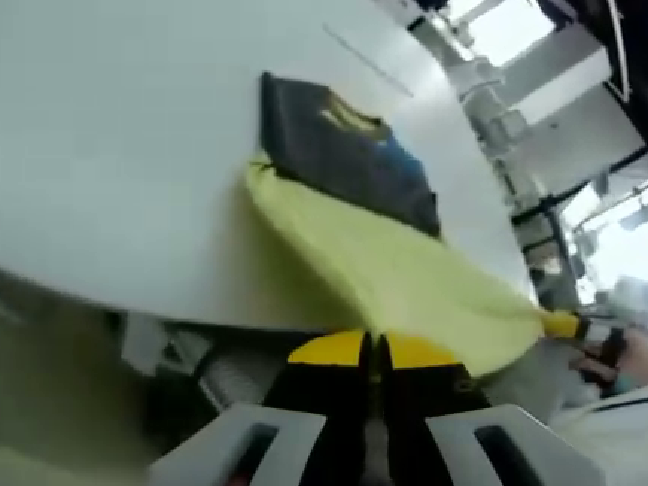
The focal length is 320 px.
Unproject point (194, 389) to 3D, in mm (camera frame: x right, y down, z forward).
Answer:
(-92, 103, 190)

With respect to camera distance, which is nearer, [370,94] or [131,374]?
[131,374]

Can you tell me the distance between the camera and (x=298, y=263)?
0.296m

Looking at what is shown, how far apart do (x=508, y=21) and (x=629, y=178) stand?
423.4 cm

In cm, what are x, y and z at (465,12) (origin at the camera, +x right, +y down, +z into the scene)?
(320.6, -540.1, 545.0)

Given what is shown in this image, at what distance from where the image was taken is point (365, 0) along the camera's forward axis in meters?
0.891

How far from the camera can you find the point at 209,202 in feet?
0.843

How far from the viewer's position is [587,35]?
2.512 meters

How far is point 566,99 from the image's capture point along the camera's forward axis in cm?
322.1

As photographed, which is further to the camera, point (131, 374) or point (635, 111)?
point (635, 111)

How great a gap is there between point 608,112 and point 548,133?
1.214 m

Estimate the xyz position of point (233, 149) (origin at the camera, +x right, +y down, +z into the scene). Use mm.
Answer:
(-91, -88, 293)

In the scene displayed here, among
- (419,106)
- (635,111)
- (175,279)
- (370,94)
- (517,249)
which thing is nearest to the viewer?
(175,279)

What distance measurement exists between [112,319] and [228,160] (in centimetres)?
18.0

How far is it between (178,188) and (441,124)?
2.521 feet

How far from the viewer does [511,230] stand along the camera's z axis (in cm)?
85.8

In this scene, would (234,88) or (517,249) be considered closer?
(234,88)

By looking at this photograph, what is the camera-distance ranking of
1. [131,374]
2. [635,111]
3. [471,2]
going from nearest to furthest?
1. [131,374]
2. [635,111]
3. [471,2]

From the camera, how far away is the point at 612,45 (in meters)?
2.220

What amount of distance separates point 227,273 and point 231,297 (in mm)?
19

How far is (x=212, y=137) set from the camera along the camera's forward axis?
281 millimetres

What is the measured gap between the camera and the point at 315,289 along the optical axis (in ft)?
0.974

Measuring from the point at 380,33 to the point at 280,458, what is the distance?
40.84 inches
